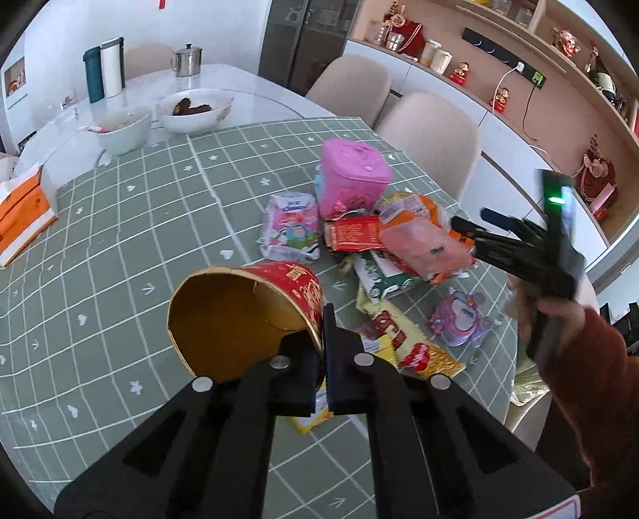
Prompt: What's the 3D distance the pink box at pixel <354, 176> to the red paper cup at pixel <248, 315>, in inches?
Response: 8 inches

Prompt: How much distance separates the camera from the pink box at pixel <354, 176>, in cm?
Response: 26 centimeters

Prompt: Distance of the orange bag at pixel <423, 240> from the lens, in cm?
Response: 23 centimeters

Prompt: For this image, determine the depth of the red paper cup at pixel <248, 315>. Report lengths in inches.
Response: 6 inches

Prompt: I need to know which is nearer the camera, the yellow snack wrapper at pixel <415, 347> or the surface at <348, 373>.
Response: the surface at <348, 373>

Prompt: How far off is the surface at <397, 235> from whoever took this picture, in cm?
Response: 25 centimeters

